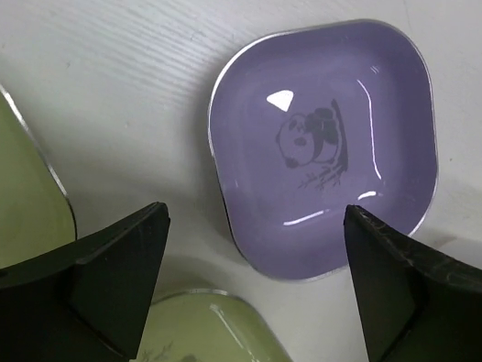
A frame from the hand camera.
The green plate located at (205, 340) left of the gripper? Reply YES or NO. YES
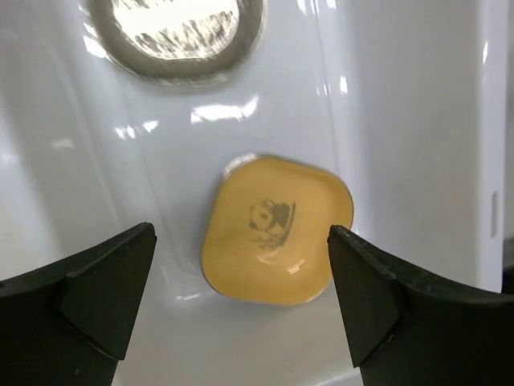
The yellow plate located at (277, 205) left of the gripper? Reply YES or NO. NO
